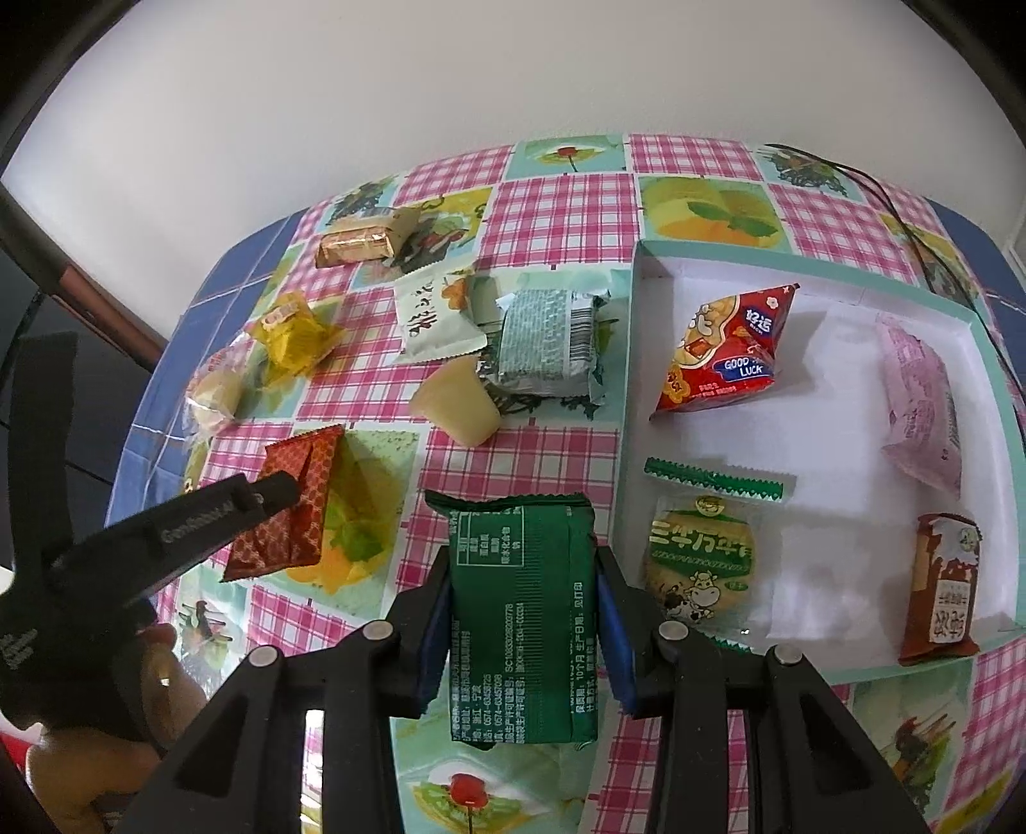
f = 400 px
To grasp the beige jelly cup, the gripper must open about 3.4 cm.
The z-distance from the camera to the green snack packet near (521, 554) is 10.3 cm.
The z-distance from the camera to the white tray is 14.2 cm.
